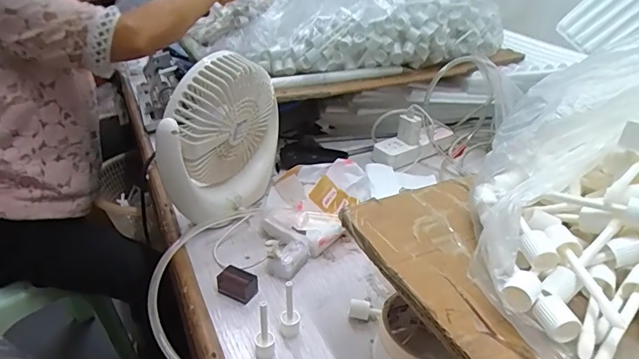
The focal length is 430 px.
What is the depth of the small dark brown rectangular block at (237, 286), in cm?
47.3
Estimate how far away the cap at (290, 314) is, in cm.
41.3
